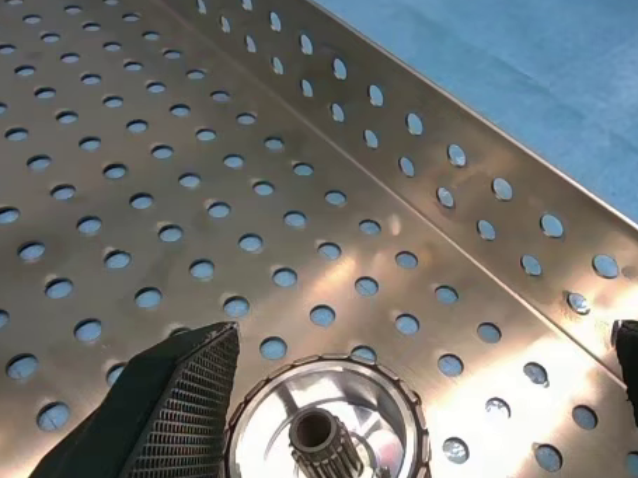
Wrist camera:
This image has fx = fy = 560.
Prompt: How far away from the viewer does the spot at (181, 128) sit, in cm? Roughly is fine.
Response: 20 cm.

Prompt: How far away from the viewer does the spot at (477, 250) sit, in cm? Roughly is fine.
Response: 16 cm.

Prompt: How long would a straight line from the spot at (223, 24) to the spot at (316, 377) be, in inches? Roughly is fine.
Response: 6 in.

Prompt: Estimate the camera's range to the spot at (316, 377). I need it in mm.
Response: 114 mm.

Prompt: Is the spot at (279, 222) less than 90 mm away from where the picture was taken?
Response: Nope.

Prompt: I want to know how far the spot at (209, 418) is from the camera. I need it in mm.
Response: 85 mm.

